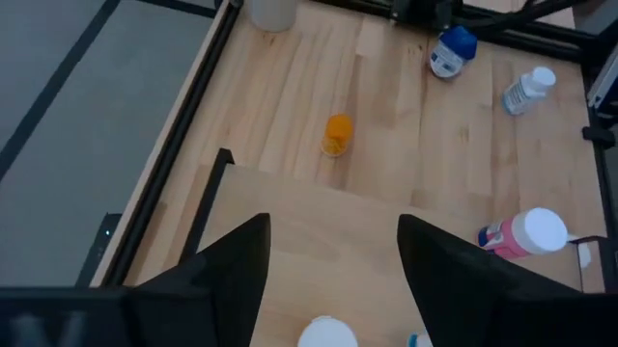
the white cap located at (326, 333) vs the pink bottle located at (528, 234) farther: the pink bottle
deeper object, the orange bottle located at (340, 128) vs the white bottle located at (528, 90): the white bottle
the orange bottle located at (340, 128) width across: 0.041m
